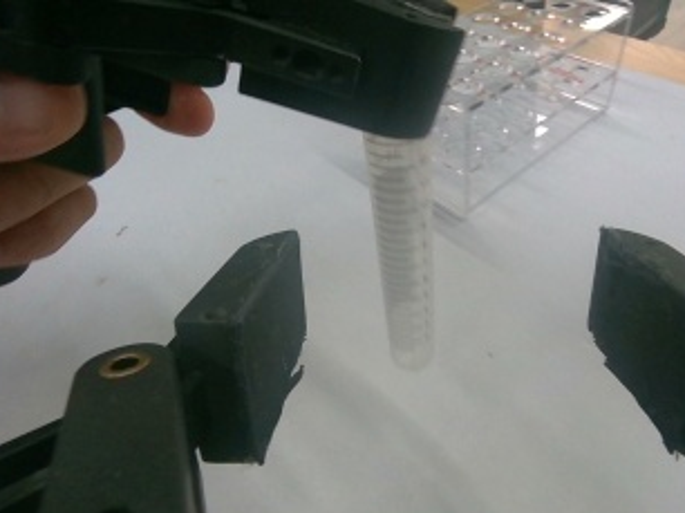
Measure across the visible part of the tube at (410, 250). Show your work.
Physical size ≈ 1.5 cm
Edges: (378, 254), (431, 248)
Size in pixels = √((431 - 378)² + (254 - 248)²) = 53 px
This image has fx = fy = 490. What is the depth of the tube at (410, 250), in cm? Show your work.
Distance = focal length × physical size / size in pixels = 490 × 1.5 / 53 = 13.9 cm
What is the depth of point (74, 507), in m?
0.047
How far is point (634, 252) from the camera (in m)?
0.091
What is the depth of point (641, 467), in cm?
18.3
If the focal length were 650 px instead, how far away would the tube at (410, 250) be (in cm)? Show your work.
Distance = focal length × physical size / size in pixels = 650 × 1.5 / 53 = 18.4 cm
